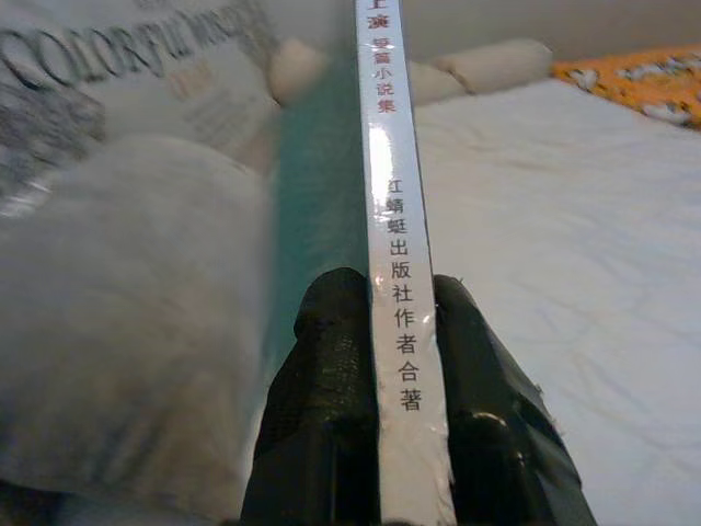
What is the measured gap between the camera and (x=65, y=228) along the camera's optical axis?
0.31 meters

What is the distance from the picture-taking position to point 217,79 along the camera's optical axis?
33.59 inches

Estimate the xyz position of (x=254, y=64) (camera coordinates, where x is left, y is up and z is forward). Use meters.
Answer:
(0.233, 0.473, 1.059)

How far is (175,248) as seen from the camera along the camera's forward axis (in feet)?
1.10

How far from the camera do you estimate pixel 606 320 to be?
1.309ft

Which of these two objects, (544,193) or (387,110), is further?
(544,193)

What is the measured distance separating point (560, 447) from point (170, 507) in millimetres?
292

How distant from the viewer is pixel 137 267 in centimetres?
30.8

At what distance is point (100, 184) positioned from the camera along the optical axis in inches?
13.99

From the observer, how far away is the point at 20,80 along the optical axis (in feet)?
1.40

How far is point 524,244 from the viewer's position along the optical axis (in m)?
0.53

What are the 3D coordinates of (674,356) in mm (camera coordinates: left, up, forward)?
(-257, -75, 354)

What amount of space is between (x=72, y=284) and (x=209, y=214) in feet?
0.43

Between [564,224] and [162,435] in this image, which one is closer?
[162,435]

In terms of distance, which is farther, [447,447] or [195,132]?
[195,132]

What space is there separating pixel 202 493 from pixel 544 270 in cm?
38.4

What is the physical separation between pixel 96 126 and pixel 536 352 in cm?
52.0

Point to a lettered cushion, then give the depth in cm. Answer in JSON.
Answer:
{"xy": [131, 77], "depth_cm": 60.0}
